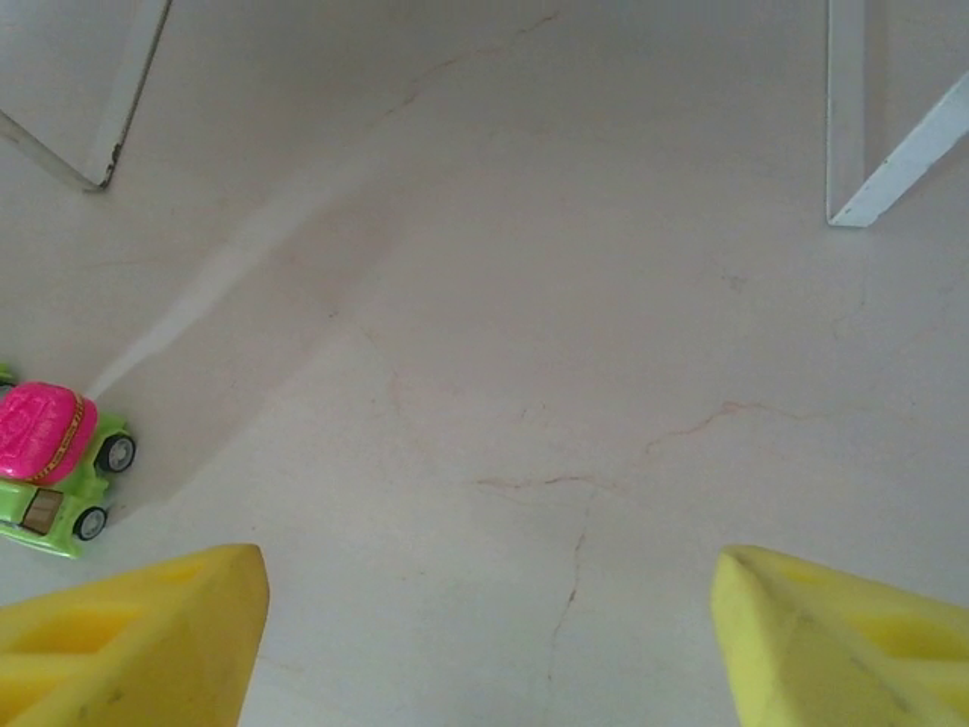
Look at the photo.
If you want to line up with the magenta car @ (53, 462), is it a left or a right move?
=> The answer is left.
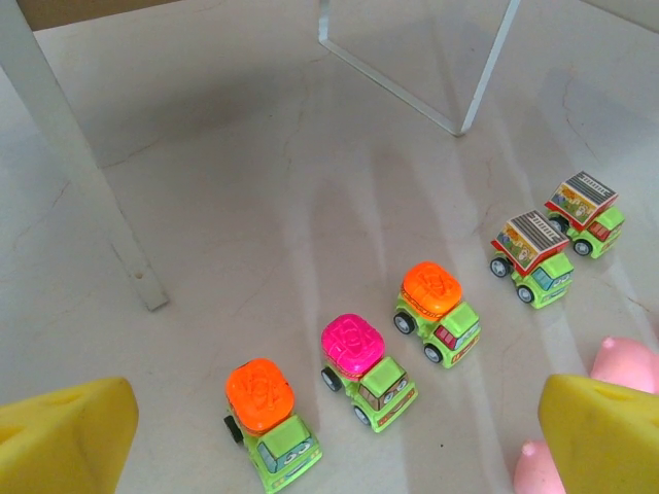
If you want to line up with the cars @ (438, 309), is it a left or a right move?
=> The answer is right.
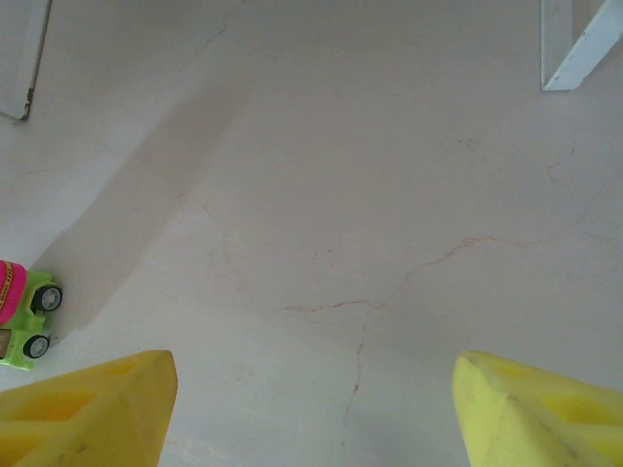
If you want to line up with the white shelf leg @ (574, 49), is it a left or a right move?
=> The answer is right.
